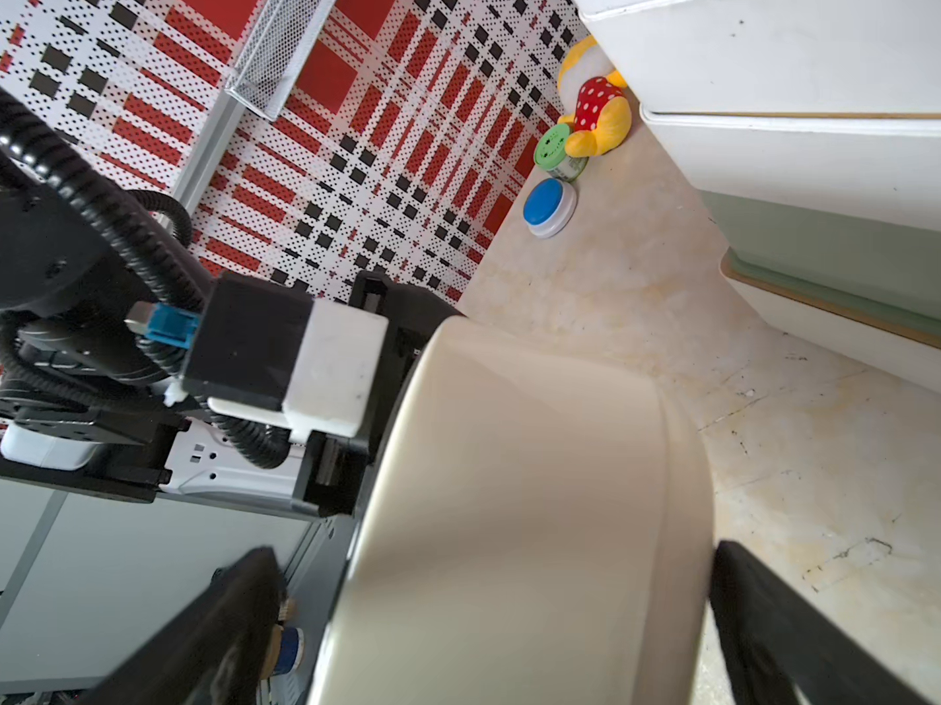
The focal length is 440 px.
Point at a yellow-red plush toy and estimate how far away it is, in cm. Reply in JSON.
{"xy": [592, 86], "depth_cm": 62.0}
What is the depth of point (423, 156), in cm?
74.1
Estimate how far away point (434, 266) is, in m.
0.81
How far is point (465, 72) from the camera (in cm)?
72.8
